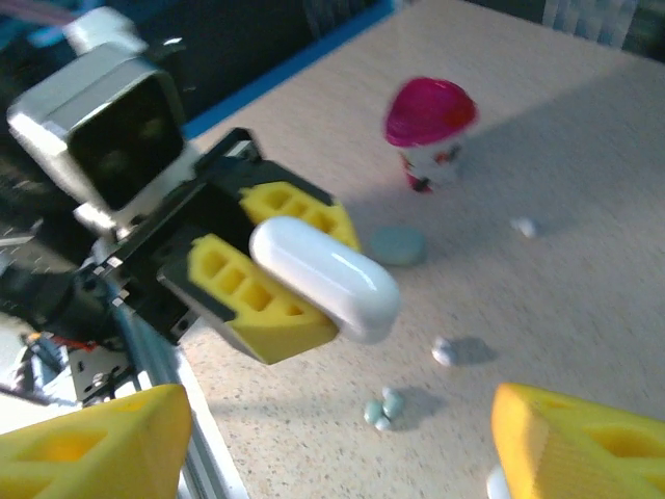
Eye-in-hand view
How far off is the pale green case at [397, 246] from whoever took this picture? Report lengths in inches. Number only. 17.4
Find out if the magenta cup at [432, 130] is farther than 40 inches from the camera No.
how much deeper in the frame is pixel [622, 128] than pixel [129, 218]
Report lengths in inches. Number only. 12.1
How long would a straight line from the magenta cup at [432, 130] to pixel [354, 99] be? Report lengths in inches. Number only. 10.6
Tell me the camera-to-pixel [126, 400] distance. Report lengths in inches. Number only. 3.2
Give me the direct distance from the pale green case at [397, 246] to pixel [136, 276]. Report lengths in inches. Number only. 12.1
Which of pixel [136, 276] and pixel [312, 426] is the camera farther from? pixel [312, 426]
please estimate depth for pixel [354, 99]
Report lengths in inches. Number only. 25.5
